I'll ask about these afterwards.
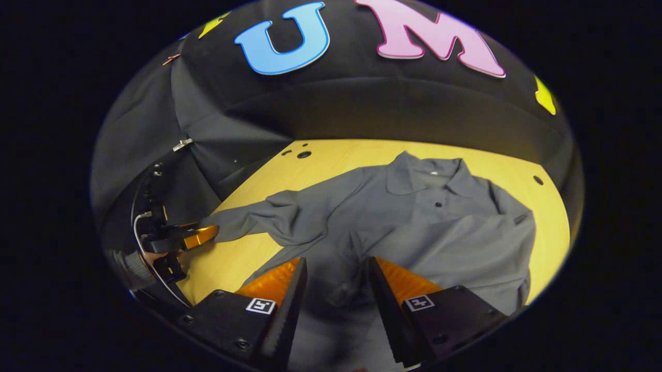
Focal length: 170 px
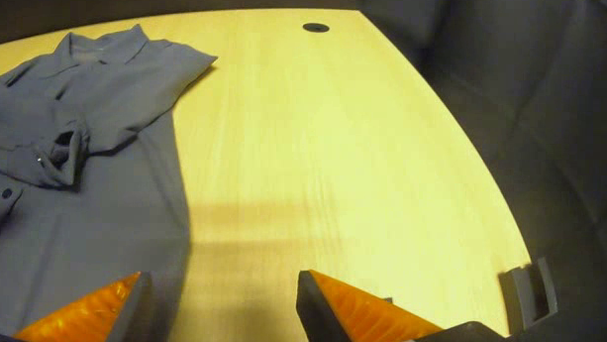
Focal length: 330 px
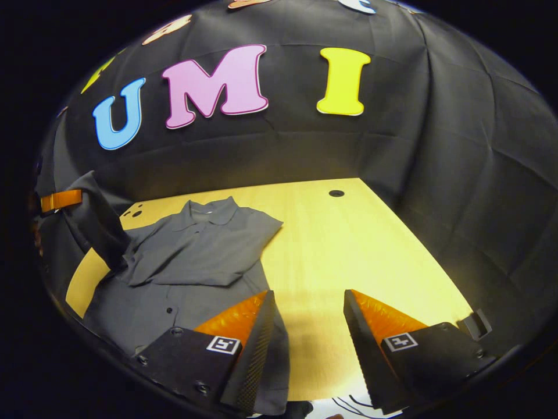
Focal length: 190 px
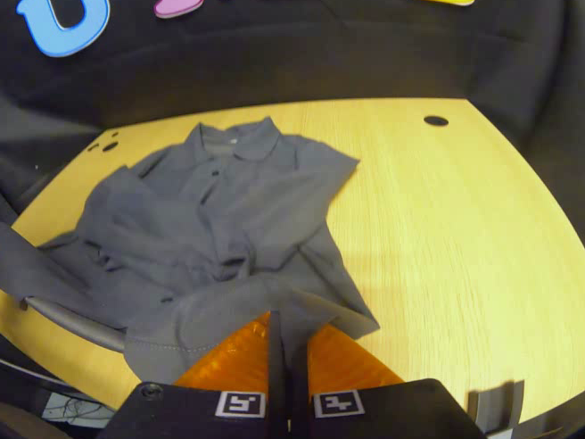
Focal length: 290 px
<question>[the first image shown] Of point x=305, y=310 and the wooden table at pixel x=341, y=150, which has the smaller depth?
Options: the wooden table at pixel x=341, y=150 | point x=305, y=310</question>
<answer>point x=305, y=310</answer>
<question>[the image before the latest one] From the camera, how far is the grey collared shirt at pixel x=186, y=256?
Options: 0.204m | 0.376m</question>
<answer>0.376m</answer>
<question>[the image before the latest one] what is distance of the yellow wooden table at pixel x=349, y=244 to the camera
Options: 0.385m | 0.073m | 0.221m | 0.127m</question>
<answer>0.385m</answer>
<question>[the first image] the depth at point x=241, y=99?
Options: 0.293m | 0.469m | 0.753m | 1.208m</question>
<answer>0.469m</answer>
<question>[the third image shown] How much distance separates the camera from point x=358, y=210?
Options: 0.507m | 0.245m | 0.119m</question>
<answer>0.507m</answer>
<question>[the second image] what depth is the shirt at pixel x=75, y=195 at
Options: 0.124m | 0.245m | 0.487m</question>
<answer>0.245m</answer>
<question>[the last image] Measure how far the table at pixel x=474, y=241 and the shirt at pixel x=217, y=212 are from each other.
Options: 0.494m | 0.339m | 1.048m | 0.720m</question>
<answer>0.339m</answer>
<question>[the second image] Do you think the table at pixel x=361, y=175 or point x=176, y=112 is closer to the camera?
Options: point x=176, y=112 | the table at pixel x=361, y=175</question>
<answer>the table at pixel x=361, y=175</answer>
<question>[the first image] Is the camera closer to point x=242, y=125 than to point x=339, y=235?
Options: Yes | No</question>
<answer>No</answer>
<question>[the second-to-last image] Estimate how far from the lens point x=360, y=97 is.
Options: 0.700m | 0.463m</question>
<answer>0.463m</answer>
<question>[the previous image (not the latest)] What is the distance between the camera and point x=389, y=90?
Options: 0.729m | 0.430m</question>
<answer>0.430m</answer>
